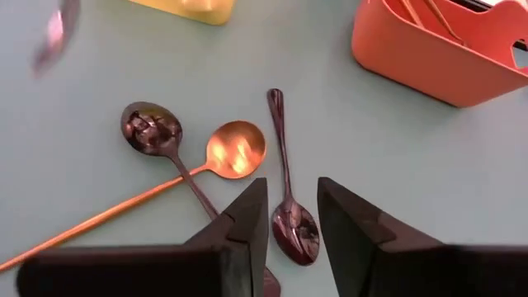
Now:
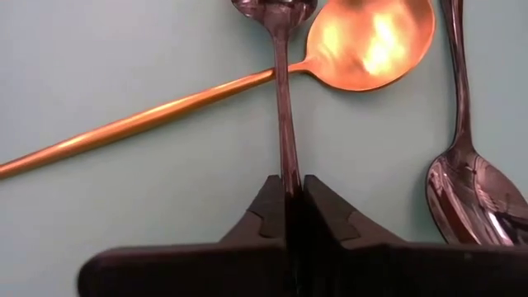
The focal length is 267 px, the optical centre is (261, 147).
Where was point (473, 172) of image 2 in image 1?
[289, 212]
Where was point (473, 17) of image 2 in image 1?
[289, 130]
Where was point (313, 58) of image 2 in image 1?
[211, 162]
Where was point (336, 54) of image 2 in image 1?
[221, 160]
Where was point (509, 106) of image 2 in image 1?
[308, 175]
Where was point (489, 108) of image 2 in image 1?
[300, 177]
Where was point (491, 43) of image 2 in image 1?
[298, 143]
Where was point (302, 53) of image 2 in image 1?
[205, 158]
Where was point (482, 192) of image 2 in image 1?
[293, 220]
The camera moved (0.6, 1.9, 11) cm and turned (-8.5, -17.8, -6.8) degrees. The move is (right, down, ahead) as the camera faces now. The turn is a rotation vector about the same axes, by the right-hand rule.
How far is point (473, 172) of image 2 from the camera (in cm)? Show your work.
In image 1: (289, 212)
Lens distortion: small
Corrected for the turn = (289, 212) rotated by (8.5, 17.8, 6.8) degrees = (370, 183)
Disparity in x = 370 - 473 = -103 px
Pixels from centre = 370 - 261 = 109 px
Depth = (focal length × move right - pixels from centre × move ahead) / disparity = (267 × 0.6 - 109 × 11) / (-103) = (160.2 - 1199) / (-103) = -1038.8 / (-103) = 10.1 cm
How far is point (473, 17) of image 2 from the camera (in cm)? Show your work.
In image 1: (289, 130)
Lens distortion: small
Corrected for the turn = (289, 130) rotated by (8.5, 17.8, 6.8) degrees = (385, 95)
Disparity in x = 385 - 473 = -88 px
Pixels from centre = 385 - 261 = 124 px
Depth = (focal length × move right - pixels from centre × move ahead) / disparity = (267 × 0.6 - 124 × 11) / (-88) = (160.2 - 1364) / (-88) = -1203.8 / (-88) = 13.7 cm
